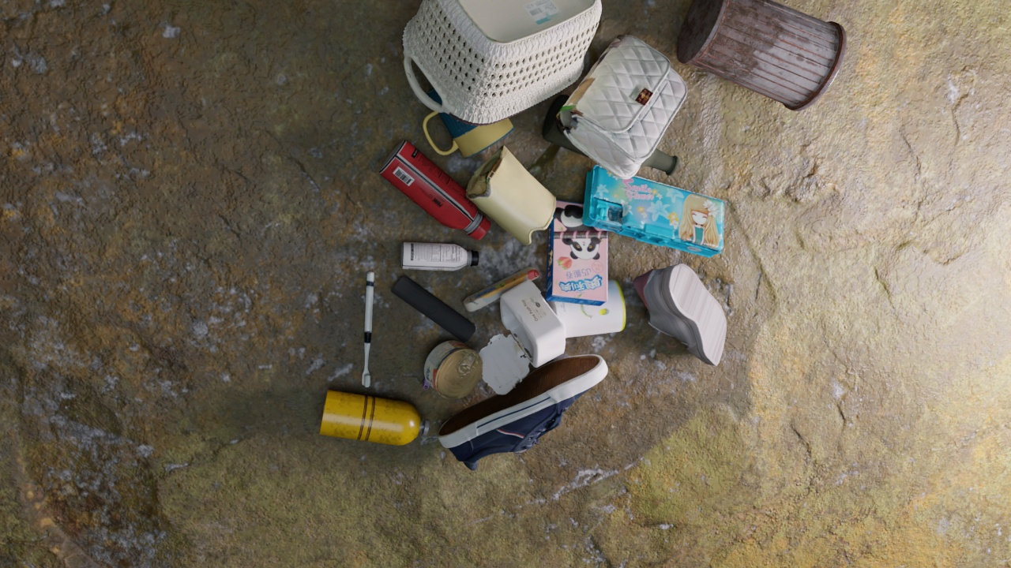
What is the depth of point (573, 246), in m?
1.07
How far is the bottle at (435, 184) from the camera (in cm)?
105.2
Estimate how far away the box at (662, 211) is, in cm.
110.7
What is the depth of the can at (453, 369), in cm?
112.8
